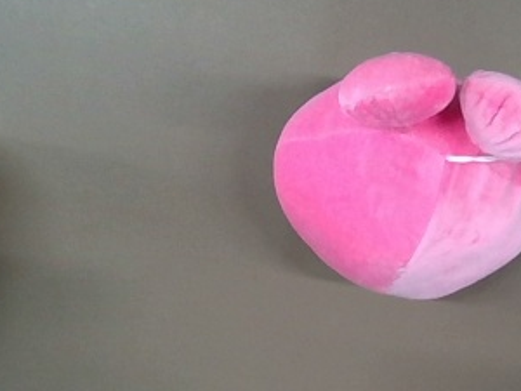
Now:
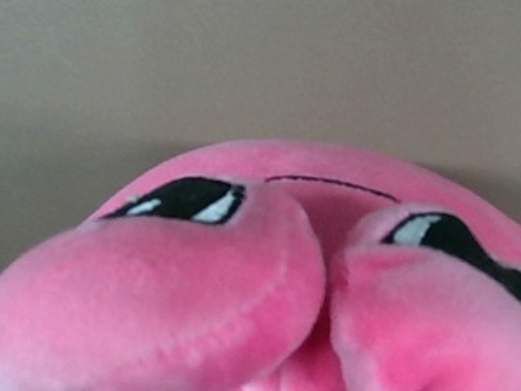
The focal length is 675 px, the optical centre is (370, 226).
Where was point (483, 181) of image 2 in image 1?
hidden
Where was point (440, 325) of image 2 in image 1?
[490, 101]
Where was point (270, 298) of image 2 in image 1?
[438, 88]
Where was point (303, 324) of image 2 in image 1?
[445, 101]
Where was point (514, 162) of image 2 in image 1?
hidden
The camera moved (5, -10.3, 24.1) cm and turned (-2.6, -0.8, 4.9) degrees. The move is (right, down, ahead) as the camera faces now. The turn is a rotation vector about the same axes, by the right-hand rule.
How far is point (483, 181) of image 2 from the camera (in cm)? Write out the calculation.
Match in image 1: hidden, so can't triangulate
Depth by eye ~ 27.9 cm
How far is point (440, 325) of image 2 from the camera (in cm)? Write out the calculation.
Match in image 1: (490, 101)
Lens distortion: small
Without the rotation = (490, 101) rotated by (2.6, 0.8, -4.9) degrees = (488, 58)
Shift in y = 58 - 325 = -267 px
Pixels from centre = 58 - 226 = -168 px
Depth = (focal length * move down - pixels from centre * move ahead) / shift = (675 * (-10.3) - (-168) * 24.1) / (-267) = (-6952.5 - (-4048.8)) / (-267) = -2903.7 / (-267) = 10.9 cm
